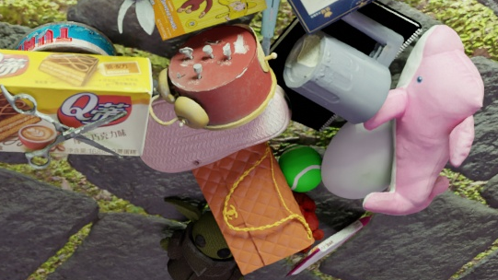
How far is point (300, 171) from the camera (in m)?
1.14
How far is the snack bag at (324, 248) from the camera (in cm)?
125.5
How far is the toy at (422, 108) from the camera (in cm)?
107.3
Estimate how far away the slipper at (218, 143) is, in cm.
108.2
